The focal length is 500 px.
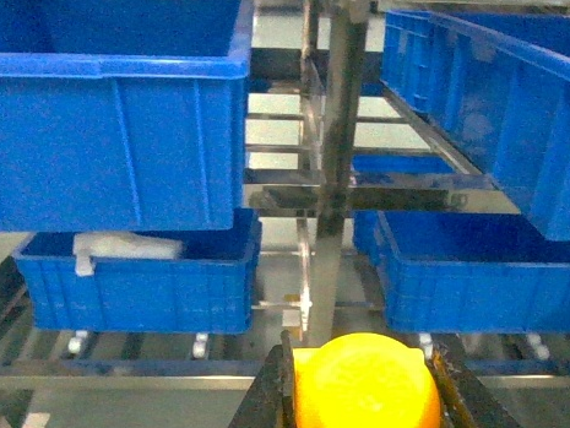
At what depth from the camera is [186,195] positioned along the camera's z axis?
485 millimetres

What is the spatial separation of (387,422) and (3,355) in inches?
53.61

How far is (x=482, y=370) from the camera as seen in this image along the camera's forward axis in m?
0.899

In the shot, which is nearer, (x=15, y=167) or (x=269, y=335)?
(x=15, y=167)

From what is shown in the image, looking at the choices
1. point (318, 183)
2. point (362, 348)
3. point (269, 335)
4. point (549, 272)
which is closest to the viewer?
point (362, 348)

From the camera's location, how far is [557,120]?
0.474 m

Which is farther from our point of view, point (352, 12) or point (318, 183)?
point (318, 183)

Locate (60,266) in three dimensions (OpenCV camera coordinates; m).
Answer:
(-0.399, 0.096, 0.904)

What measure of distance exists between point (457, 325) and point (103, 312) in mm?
681

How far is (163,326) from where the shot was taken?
0.967 metres

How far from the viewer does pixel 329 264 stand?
0.744 metres

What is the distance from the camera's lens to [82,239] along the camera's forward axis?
0.908 m

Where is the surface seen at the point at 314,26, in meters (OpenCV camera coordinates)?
(0.070, -0.430, 1.180)

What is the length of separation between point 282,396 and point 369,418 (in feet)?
0.050

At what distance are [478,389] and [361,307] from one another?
125.2cm

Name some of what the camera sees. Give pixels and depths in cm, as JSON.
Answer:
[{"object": "yellow block", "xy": [364, 420], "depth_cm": 8.0}, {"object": "large blue crate", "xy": [82, 109], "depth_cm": 43.2}]

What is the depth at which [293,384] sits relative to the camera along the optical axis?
0.283ft

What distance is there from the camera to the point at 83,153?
1.496 ft
